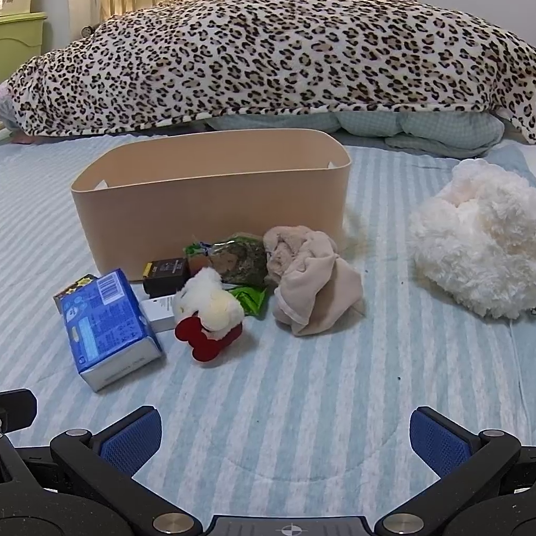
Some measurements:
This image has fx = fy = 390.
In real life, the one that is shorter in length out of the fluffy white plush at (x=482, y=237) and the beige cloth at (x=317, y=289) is the beige cloth.
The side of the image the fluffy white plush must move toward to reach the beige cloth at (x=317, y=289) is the left.
